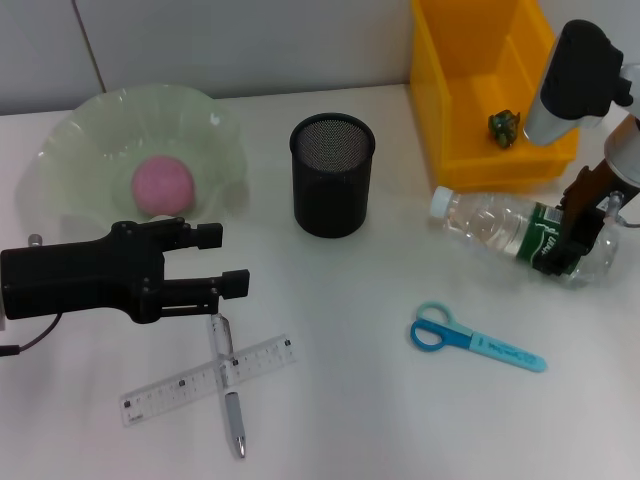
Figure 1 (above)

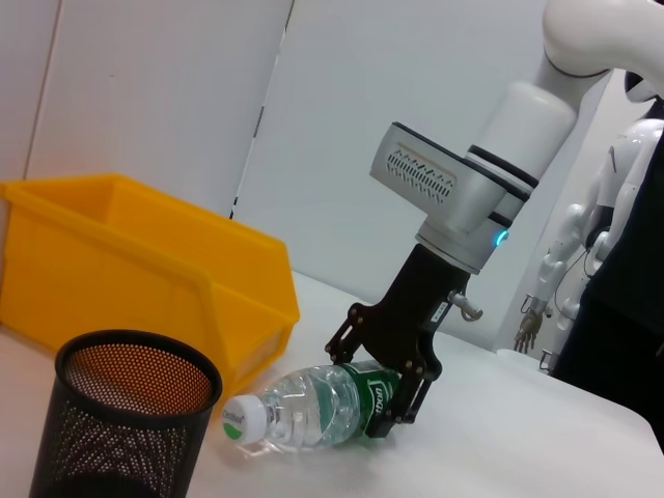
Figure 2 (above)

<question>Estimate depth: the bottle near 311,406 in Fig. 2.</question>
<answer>It's about 0.445 m away.</answer>
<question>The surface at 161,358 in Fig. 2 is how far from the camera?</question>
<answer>Estimated at 0.361 m.</answer>
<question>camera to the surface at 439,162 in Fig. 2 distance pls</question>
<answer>Roughly 0.446 m.</answer>
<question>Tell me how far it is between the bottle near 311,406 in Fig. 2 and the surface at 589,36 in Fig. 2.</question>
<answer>They're about 0.316 m apart.</answer>
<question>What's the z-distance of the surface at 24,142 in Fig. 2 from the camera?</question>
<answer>Close to 0.480 m.</answer>
